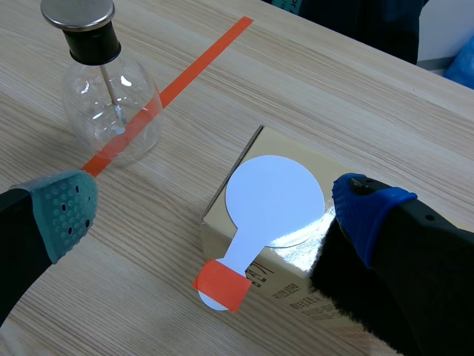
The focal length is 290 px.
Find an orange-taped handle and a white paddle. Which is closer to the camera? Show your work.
Orange-taped handle: pixel (223, 285), depth ~ 17.1 cm
White paddle: pixel (274, 201), depth ~ 20.1 cm
Depths: 17.1 < 20.1
Closer to the camera: orange-taped handle
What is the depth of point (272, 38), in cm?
45.8
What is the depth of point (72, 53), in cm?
23.2
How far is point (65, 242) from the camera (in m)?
0.10
